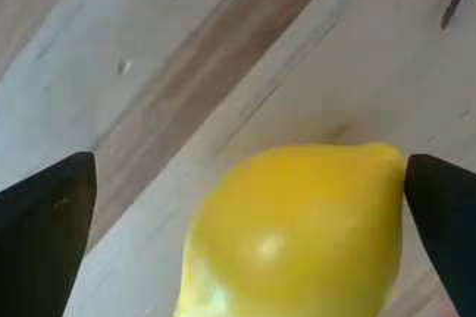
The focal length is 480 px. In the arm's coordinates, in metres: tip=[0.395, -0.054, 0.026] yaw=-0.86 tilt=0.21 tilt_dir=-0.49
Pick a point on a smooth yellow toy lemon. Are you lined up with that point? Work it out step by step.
Smooth yellow toy lemon: pixel (290, 260)
Spot straight below the gripper: (251, 178)
Error right in the picture ≈ 0.002 m
Error up in the picture ≈ -0.007 m
Picture right, in the arm's axes = (cos(yaw), sin(yaw)) = (cos(-0.86), sin(-0.86)) = (0.652, -0.758)
Picture up, in the arm's axes = (-sin(yaw), cos(yaw)) = (0.758, 0.652)
Move = error right * picture right + error up * picture up = 0.002 * (0.652, -0.758) + (-0.007) * (0.758, 0.652) = (-0.004, -0.006) m
Target = tip + move = (0.395, -0.054) + (-0.004, -0.006) = (0.391, -0.060) m
Length of the move = sqrt((-0.004)^2 + (-0.006)^2) = 0.007 m
Lined up (within 0.02 m)? 0.007 < 0.02, so yes
